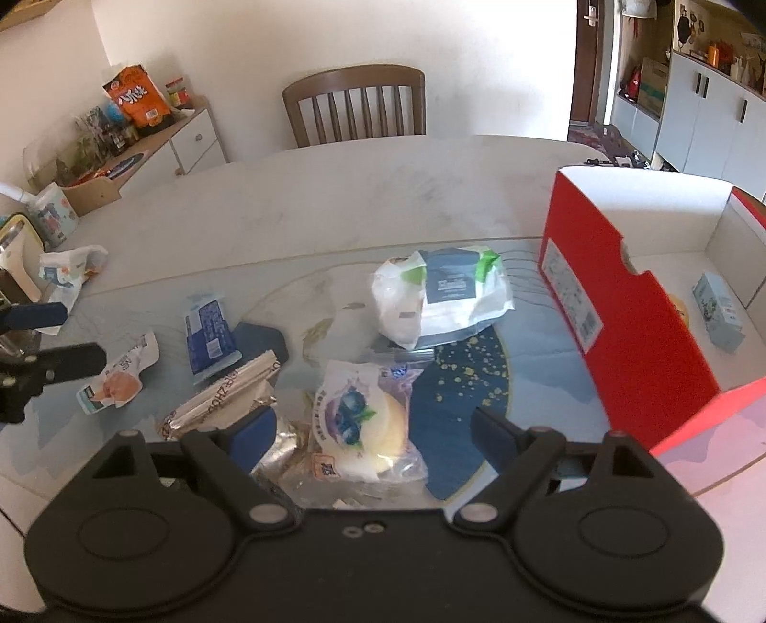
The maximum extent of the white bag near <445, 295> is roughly 10cm.
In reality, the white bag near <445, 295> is 7cm wide.
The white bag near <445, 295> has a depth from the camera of 27cm.
